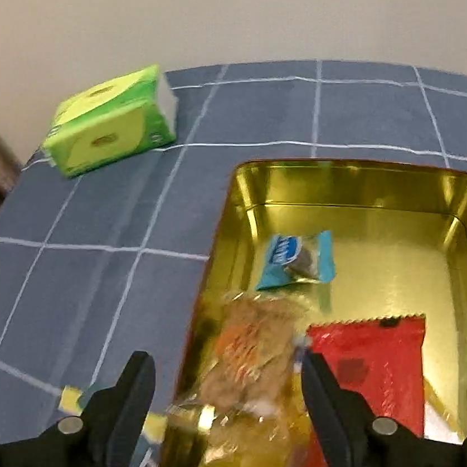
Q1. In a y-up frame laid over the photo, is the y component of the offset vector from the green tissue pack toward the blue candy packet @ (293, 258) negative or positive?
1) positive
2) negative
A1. 2

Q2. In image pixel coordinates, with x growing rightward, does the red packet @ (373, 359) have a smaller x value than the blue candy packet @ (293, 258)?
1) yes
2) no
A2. 2

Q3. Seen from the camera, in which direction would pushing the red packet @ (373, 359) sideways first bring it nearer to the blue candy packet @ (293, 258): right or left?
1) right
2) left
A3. 2

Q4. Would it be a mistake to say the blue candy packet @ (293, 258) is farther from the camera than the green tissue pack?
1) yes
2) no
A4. 1

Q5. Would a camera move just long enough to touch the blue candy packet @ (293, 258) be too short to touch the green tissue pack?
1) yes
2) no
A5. 1

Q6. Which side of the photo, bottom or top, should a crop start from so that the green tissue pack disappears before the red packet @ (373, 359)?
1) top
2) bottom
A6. 1

